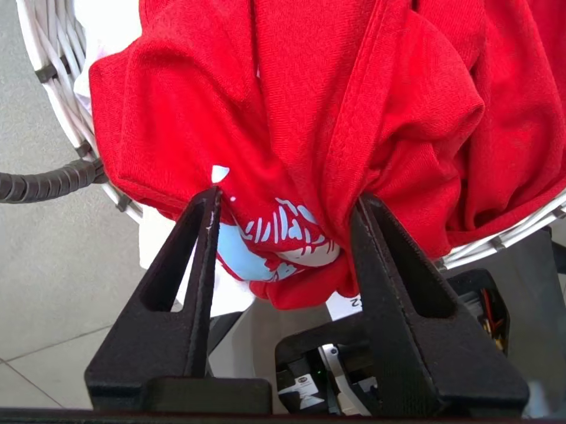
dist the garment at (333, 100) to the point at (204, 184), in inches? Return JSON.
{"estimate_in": 2.2}

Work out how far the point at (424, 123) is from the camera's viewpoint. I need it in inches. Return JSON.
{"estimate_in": 5.0}

